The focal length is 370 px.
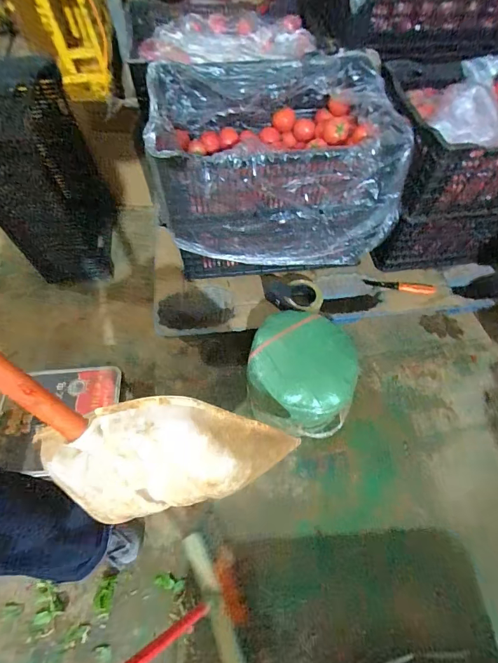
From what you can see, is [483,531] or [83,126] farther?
[83,126]

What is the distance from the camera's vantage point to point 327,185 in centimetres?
91.9

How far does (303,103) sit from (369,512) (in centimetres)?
119.7

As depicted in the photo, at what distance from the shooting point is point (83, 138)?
1.406 metres

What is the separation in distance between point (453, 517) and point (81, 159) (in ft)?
5.777

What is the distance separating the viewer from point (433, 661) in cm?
86.3

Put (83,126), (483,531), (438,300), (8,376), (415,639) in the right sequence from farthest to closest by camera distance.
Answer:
1. (83,126)
2. (438,300)
3. (483,531)
4. (415,639)
5. (8,376)

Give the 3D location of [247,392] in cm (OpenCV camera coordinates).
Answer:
(-0.6, 20.0, 122.2)

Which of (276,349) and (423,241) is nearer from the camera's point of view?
(276,349)

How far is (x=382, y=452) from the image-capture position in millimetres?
1108

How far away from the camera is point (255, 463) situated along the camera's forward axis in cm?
67.3

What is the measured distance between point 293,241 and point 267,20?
2.629ft

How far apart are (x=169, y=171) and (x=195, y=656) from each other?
1154 mm

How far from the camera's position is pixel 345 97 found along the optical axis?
1010mm

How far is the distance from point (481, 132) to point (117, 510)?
1.118 metres

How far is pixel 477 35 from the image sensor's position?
1.026 meters

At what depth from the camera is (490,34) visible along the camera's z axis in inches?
40.60

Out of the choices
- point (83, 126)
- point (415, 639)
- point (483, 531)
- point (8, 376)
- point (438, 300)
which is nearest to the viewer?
point (8, 376)

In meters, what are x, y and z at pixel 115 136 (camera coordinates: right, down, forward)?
(-0.495, -0.725, 1.368)

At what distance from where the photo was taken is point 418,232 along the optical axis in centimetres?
106.7

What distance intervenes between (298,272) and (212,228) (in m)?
0.362

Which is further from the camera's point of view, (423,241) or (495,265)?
(495,265)

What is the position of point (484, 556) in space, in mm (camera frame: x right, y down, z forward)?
(616, 589, 962)
